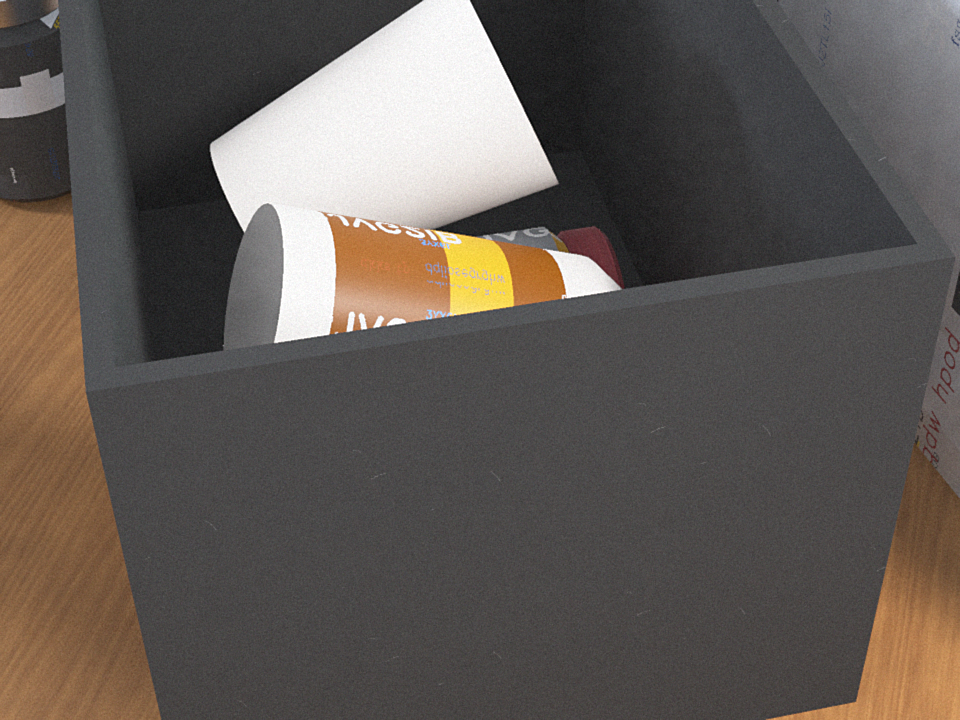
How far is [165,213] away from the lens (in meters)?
0.687

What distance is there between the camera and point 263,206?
49.5 centimetres

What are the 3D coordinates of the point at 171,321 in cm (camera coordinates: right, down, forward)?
(-11.6, -1.5, 63.6)

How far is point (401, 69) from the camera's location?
1.697 feet

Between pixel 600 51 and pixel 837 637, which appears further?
pixel 600 51

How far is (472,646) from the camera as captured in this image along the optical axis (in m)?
0.448

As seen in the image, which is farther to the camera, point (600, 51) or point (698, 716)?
point (600, 51)

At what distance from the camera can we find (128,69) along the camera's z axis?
644 mm

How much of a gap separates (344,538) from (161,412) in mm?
63

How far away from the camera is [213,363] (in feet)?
1.207

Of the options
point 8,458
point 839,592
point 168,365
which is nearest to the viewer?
point 168,365

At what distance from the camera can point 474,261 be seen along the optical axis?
49.6cm

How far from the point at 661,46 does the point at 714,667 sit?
21.7 centimetres

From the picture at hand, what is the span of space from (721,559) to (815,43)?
21.8cm

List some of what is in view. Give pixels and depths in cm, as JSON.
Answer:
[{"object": "cup", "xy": [392, 131], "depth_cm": 51.6}]

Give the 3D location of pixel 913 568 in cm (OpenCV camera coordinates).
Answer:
(14.0, 6.7, 54.5)

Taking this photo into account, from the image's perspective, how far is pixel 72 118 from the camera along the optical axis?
0.440 m

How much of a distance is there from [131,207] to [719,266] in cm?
22.4
